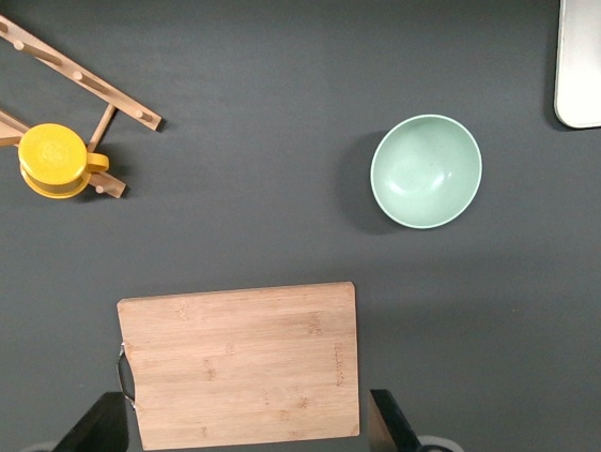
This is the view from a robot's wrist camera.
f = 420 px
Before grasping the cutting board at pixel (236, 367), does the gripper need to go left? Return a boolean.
True

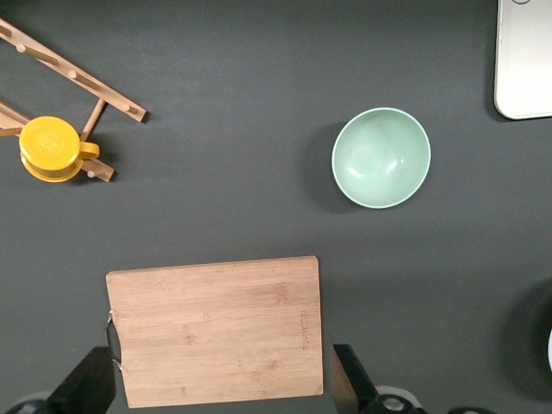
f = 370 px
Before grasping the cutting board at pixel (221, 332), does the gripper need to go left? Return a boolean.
True

